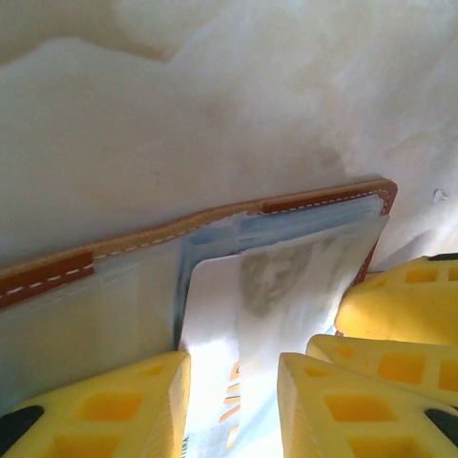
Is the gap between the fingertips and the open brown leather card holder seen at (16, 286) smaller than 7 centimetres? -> yes
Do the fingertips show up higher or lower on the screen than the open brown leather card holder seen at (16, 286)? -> lower
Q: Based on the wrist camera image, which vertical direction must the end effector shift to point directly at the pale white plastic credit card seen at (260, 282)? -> up
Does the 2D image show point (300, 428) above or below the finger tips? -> below
